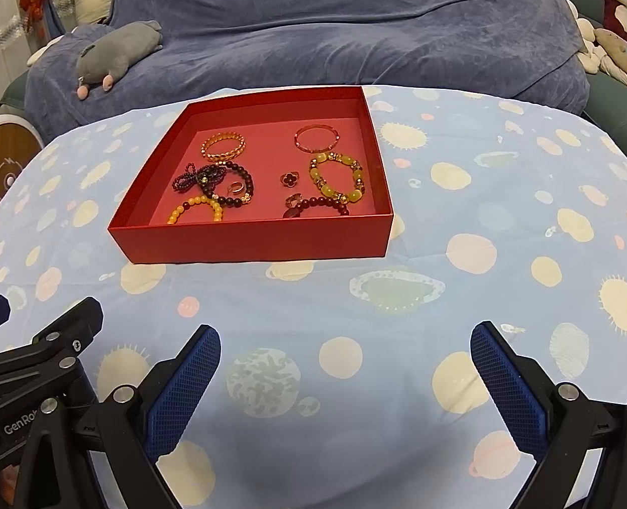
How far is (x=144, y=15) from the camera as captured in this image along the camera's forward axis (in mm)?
1011

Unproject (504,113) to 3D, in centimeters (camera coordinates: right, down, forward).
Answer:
(31.0, -23.3, 40.4)

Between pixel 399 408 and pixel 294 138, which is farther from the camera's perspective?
pixel 294 138

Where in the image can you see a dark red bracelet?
[319,204]

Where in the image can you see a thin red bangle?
(316, 137)

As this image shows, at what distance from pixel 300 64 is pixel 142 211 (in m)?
0.724

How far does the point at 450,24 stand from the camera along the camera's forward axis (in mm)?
859

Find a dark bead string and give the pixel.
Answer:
(213, 180)

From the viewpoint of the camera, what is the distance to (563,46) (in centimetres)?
70.6

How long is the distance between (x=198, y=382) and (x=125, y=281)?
0.220 metres

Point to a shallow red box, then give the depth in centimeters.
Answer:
[254, 243], 23.9 centimeters

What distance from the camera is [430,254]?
24.9 centimetres

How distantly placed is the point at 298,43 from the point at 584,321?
38.51 inches

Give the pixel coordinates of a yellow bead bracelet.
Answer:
[337,175]

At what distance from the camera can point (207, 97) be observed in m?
0.497

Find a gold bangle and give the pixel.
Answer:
(224, 145)

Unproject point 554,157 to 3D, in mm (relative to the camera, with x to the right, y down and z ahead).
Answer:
(337, -135, 326)

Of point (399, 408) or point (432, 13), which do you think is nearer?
point (399, 408)

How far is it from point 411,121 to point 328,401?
0.363 meters

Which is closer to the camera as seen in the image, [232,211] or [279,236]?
[279,236]

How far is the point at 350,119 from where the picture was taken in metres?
0.390

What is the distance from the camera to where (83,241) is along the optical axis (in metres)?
0.297

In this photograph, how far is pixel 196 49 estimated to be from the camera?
0.934 meters
